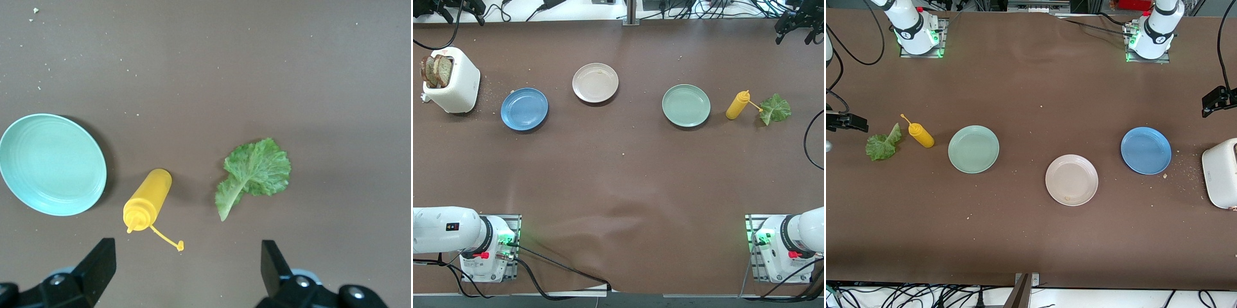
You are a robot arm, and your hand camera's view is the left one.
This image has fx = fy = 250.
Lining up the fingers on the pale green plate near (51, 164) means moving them 284 millimeters to the left and 7 millimeters up.
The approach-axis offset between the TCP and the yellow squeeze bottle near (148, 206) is 175 millimeters.
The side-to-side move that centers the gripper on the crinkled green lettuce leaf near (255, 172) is 102 millimeters to the right.
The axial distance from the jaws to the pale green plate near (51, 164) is 314 millimeters.
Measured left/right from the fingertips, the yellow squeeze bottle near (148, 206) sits 68 millimeters to the left.
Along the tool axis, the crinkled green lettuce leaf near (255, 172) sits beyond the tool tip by 289 millimeters.
